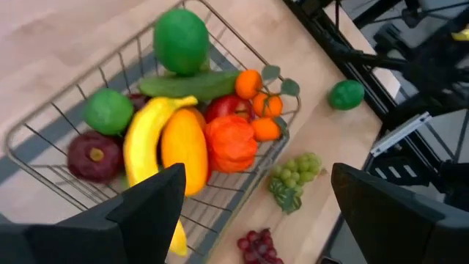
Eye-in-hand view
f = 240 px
If you flipped this picture across its horizontal axis, on which side of the orange fruit seen at column 248, row 85 would the yellow banana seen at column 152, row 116 be: right or left?
Answer:
left
If a detector's box for the yellow banana landed squarely on the orange fruit seen at column 248, row 85, is the box displaced to the left or right of where it belongs?
Answer:
right
